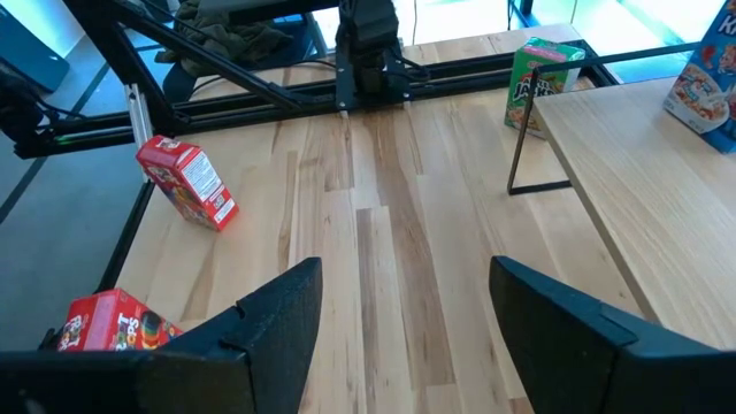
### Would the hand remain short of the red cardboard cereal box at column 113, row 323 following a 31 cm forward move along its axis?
No.

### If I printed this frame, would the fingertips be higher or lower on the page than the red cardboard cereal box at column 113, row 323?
Higher.

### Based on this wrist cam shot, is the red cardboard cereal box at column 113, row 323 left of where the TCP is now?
Yes.

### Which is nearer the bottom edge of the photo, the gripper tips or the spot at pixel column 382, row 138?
The gripper tips.

